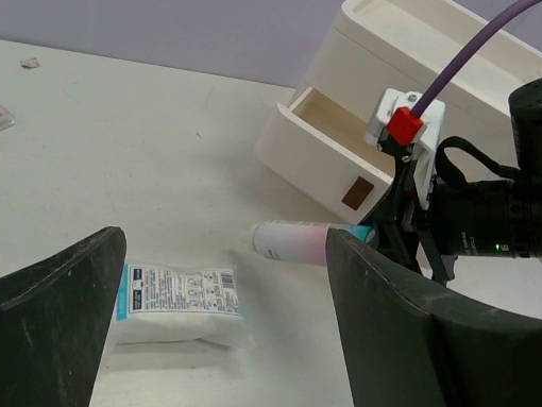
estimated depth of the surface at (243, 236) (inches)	21.1
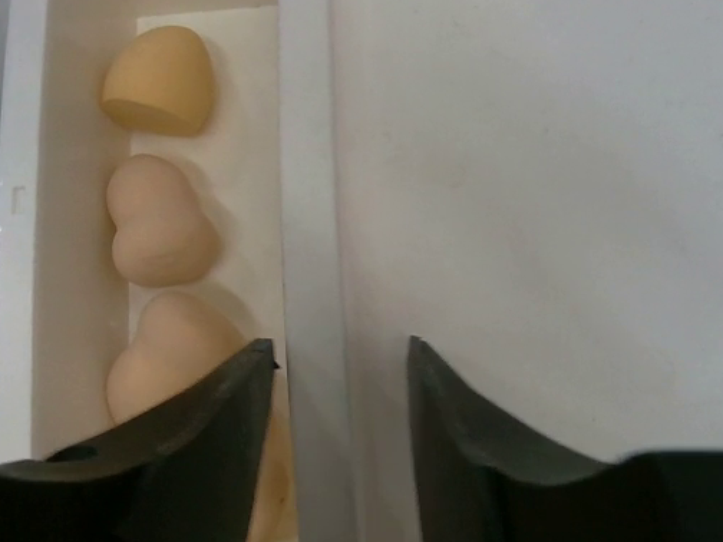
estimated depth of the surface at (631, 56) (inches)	6.7
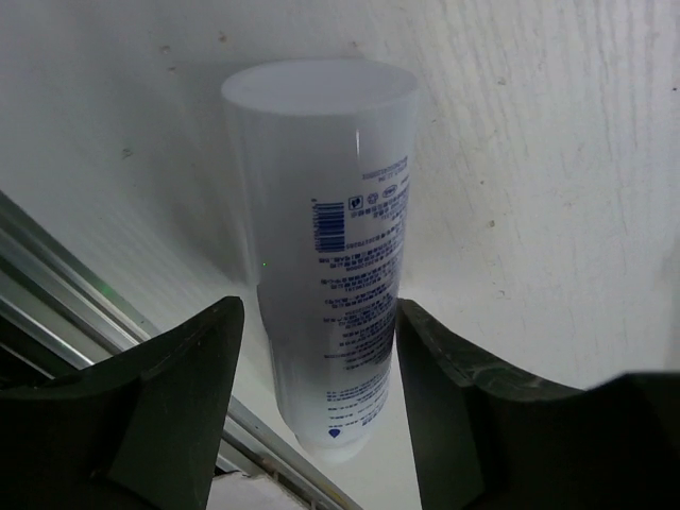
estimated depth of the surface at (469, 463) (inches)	2.5
